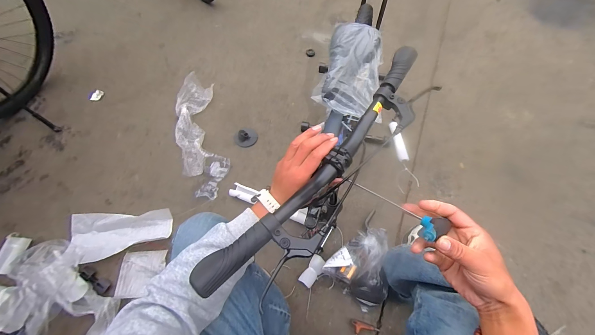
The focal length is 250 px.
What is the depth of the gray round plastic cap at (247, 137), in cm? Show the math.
Opposite edges: (234, 137), (258, 137)
True size ≈ 10.7 cm
Size in the image = 258 - 234 = 24 px
Distance = focal length * true size / size in the image = 250 * 10.7 / 24 = 111.5 cm
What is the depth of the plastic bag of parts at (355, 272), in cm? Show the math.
Opposite edges: (371, 228), (371, 306)
True size ≈ 26.4 cm
Size in the image = 306 - 228 = 78 px
Distance = focal length * true size / size in the image = 250 * 26.4 / 78 = 84.6 cm
